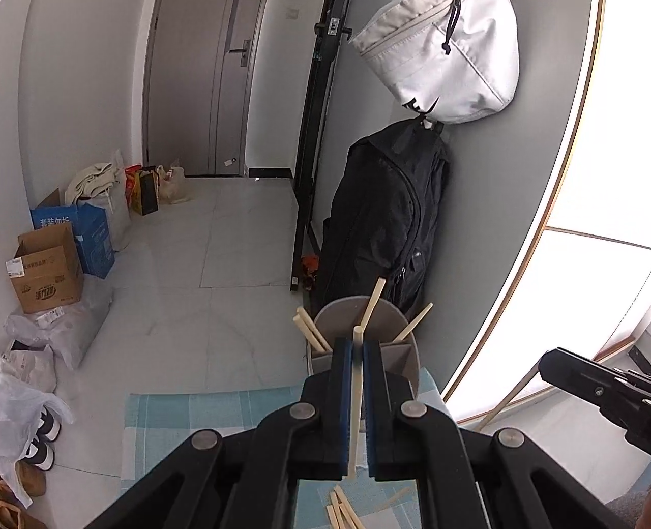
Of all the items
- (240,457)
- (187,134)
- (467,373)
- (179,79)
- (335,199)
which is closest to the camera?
(240,457)

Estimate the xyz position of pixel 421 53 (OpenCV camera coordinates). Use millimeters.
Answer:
(113, -264, 311)

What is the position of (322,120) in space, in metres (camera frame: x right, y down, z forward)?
(-0.023, -0.665, 1.341)

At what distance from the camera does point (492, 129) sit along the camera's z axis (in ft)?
1.289

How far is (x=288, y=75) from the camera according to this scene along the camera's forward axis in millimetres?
1999

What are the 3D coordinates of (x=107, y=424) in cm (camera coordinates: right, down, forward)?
(-62.1, 43.4, 63.0)

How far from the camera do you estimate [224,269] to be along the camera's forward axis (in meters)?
1.312

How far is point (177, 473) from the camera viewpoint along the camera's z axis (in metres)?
0.053

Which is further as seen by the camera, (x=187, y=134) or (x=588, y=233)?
(x=187, y=134)

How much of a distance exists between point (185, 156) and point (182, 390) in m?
1.974

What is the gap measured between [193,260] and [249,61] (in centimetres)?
154.9

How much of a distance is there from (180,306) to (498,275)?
1.054m

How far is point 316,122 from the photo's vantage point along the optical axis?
89.6 cm

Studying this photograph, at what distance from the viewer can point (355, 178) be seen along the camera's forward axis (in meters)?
0.557

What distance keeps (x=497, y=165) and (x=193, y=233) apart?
58.54 inches

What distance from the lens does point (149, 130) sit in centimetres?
200.5

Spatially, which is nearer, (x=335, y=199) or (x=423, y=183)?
(x=423, y=183)

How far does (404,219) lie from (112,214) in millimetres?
1323

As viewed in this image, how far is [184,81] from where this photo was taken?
1861 mm

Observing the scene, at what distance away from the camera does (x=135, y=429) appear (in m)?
0.302

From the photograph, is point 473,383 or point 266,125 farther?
point 266,125

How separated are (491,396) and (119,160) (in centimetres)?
232.0

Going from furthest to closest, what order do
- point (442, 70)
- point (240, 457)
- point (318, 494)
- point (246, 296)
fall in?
point (246, 296) → point (442, 70) → point (318, 494) → point (240, 457)
